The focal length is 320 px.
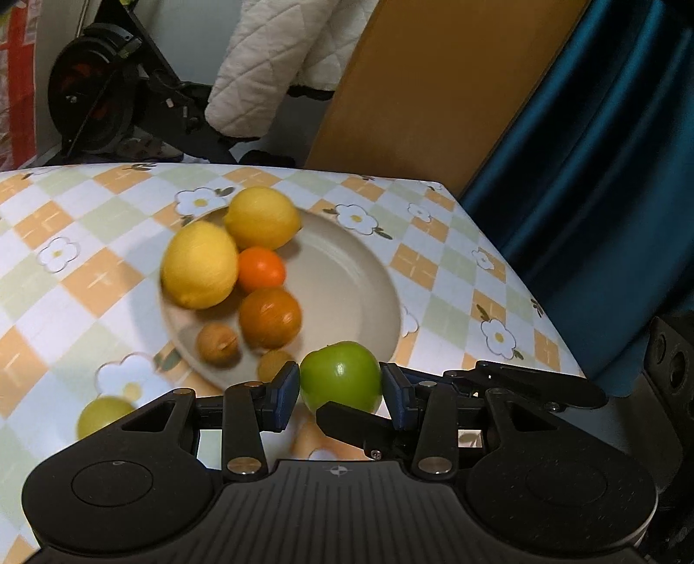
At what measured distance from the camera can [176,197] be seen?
0.978 ft

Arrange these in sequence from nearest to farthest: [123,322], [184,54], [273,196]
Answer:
[123,322], [273,196], [184,54]

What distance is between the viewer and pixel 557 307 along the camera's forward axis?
450 mm

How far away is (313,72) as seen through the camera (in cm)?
59.9

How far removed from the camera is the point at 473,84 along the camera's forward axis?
44.3 centimetres

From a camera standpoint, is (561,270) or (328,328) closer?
(328,328)

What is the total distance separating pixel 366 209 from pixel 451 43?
13.47 inches

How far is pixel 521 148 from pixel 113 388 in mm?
674

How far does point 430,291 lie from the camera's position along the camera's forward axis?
350 mm

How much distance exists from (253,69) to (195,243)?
55.6 cm

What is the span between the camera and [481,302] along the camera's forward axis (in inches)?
14.78

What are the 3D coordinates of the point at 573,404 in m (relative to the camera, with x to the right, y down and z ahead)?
(0.128, 0.061, 0.135)

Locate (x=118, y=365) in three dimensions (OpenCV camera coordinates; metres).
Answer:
(-0.150, 0.049, 0.180)

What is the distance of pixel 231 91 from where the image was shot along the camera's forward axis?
0.574 metres

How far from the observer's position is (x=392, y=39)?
1.325 ft

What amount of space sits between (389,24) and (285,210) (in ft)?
1.330

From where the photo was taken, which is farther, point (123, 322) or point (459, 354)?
point (459, 354)

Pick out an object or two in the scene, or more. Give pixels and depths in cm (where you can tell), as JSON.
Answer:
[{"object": "beige plate", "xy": [347, 278], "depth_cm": 30.5}, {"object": "brown board", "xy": [434, 87], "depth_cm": 46.1}, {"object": "blue curtain", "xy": [607, 174]}, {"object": "pale yellow-green fruit", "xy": [104, 414], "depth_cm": 12.4}, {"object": "white quilted jacket", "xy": [260, 65], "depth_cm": 53.3}, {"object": "green apple", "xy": [341, 382], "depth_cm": 15.3}]
